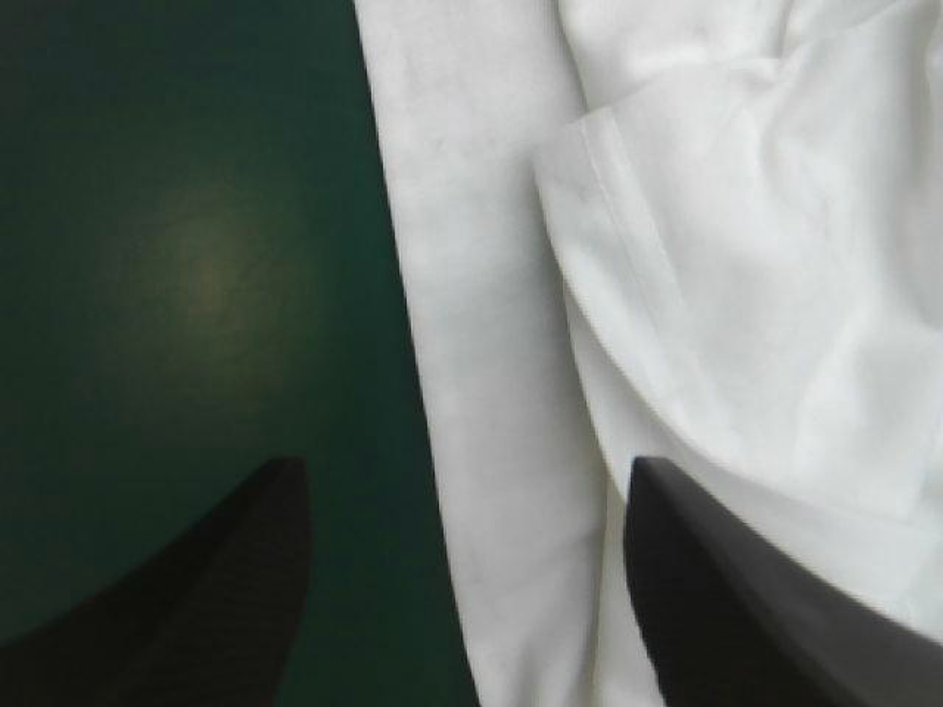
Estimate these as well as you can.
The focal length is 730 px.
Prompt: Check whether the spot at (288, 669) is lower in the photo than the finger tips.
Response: yes

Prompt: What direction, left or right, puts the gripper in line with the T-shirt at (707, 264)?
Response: right

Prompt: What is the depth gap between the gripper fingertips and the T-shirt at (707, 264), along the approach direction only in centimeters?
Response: 4.9 cm

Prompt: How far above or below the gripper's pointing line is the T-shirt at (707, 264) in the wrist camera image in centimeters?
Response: up: 2.7 cm

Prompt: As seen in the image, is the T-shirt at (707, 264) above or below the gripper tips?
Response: above

